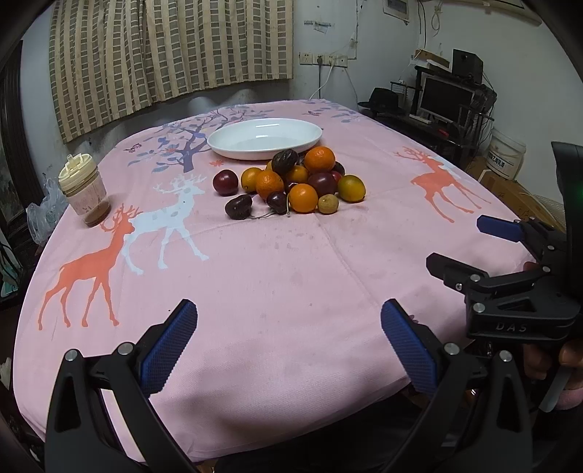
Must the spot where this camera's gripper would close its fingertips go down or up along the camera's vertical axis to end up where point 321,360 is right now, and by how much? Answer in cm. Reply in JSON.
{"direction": "down", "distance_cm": 5.9}

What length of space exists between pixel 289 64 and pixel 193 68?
517 mm

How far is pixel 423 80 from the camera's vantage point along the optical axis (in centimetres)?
112.2

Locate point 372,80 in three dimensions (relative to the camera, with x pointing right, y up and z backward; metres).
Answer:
(0.596, 1.131, -1.221)

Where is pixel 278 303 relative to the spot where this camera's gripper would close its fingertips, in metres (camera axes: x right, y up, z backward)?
(-0.009, -0.023, -0.066)

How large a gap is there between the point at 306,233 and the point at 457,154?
1204 millimetres

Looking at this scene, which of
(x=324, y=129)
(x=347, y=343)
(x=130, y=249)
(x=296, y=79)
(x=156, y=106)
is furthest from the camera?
(x=296, y=79)

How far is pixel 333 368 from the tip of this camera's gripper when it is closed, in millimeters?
76

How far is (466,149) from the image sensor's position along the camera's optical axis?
0.89 m

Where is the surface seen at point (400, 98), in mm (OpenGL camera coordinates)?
(811, 1017, -1233)

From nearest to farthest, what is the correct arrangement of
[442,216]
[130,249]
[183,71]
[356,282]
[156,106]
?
[356,282]
[130,249]
[442,216]
[183,71]
[156,106]

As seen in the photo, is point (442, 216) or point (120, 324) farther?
point (442, 216)

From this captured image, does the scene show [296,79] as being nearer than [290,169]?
No

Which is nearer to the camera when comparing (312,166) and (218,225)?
(218,225)

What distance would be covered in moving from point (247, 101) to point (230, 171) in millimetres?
1081

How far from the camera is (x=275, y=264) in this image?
22.9 centimetres

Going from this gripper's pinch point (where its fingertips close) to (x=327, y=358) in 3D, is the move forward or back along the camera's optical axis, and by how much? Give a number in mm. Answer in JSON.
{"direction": "forward", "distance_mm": 25}

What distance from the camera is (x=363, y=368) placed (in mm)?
147

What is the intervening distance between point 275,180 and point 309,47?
1310mm

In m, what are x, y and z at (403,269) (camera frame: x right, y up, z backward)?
(0.122, -0.032, -0.215)

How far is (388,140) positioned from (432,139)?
69.5 cm

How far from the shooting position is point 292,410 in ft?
0.42

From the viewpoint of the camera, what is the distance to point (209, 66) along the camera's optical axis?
843 mm

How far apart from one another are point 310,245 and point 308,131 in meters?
0.37

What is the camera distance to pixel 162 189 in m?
0.36

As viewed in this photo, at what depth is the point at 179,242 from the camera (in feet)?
0.84

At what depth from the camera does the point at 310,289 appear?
20.5cm
